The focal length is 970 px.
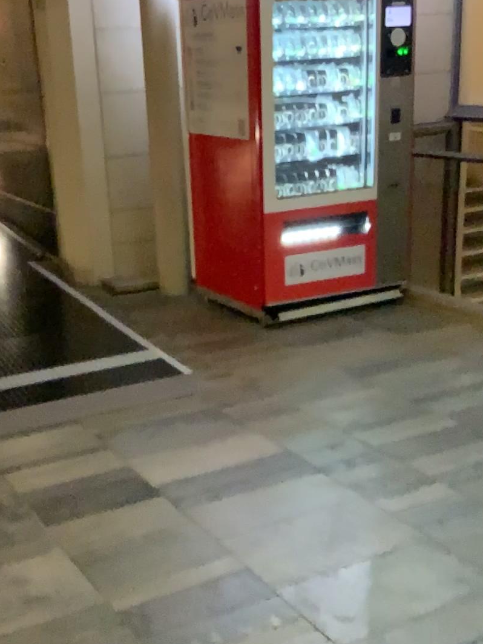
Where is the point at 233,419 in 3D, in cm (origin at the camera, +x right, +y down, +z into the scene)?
(-3, 43, 420)

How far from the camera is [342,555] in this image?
3.03 meters

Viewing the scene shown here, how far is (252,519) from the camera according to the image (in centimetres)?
330

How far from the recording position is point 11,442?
4.06 metres

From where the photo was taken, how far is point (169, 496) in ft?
11.5

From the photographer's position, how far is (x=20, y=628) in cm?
270

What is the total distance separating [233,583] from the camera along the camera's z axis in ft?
9.53

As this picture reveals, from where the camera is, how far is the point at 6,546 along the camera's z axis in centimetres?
318

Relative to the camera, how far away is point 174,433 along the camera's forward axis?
13.4 ft

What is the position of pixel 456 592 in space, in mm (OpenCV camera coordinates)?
(627, 790, 2801)

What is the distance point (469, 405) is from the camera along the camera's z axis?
4227mm
